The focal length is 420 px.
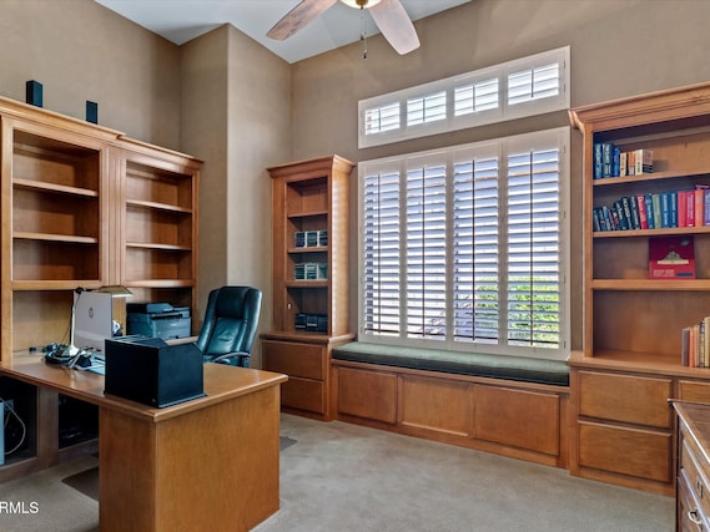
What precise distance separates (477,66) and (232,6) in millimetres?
2260

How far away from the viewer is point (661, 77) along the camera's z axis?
3.03 metres

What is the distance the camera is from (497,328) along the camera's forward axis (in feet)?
11.4

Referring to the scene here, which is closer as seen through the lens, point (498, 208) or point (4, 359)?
point (4, 359)

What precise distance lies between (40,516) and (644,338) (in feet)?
13.2

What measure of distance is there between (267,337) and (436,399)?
5.92ft

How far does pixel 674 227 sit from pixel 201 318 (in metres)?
3.99

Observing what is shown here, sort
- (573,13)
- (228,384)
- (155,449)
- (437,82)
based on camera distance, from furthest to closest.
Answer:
(437,82), (573,13), (228,384), (155,449)

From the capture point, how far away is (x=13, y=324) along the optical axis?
3071 mm

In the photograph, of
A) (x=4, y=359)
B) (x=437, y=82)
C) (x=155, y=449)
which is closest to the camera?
(x=155, y=449)

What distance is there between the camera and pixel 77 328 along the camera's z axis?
2.73m

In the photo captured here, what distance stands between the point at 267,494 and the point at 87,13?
4137 mm

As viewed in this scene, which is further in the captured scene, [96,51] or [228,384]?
[96,51]

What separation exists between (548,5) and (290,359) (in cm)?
382

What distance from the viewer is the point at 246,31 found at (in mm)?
4185

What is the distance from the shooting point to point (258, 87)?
14.5 ft

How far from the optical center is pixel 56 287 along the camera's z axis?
10.2 feet

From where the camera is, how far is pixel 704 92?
2569mm

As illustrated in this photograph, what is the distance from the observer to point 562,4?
3381 millimetres

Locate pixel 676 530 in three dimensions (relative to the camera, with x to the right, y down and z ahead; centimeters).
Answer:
(134, 110, 178)

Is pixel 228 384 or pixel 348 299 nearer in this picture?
pixel 228 384

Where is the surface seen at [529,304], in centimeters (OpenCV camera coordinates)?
(139, 31, 337)

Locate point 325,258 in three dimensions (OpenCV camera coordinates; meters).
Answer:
(-0.32, -0.08, 4.51)
